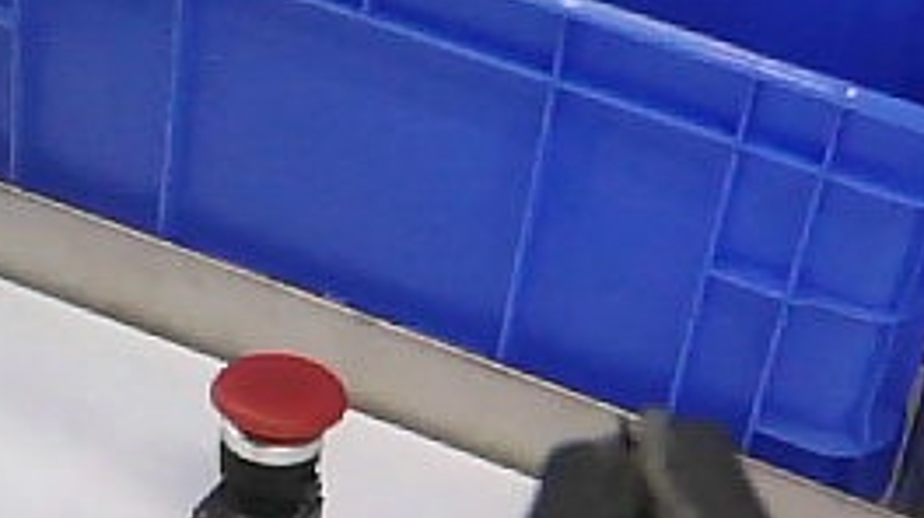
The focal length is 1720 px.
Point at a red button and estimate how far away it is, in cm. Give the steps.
Location: (281, 397)
Opposite edges: (215, 400), (344, 400)
Size in pixels = 344 - 215 = 129 px
Real size ≈ 3.6 cm
Distance from the camera = focal length × real size / size in pixels = 1720 × 3.6 / 129 = 48.0 cm
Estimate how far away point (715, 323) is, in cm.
58.4
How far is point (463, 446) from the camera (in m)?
0.623
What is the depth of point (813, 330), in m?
0.573
